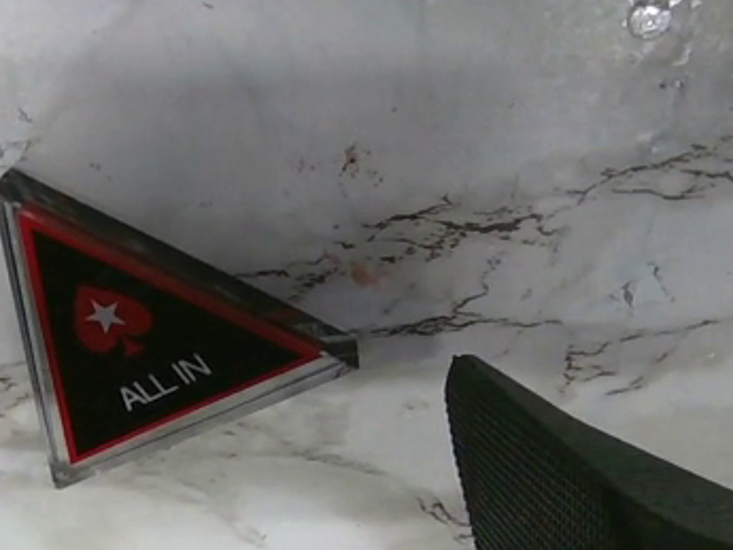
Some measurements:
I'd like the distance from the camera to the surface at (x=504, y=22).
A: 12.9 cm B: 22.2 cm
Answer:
A: 12.9 cm
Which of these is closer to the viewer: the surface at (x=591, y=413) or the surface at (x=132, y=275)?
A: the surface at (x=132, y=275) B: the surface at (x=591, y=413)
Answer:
A: the surface at (x=132, y=275)
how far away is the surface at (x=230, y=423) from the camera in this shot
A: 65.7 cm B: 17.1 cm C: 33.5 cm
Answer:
B: 17.1 cm
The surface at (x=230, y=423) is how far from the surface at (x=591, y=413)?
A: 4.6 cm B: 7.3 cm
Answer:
B: 7.3 cm
